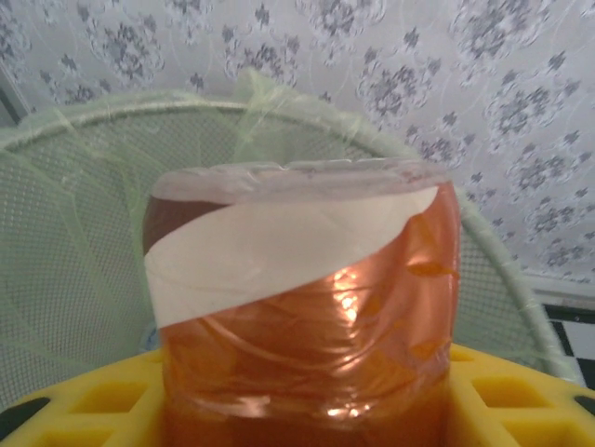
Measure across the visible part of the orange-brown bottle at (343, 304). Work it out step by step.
Actual size: about 5.4 cm
Opposite edges: (154, 304), (455, 304)
Size in the image = 455 - 154 = 301 px
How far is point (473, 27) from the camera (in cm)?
26.9
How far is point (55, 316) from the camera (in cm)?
21.8
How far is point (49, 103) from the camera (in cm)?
36.1
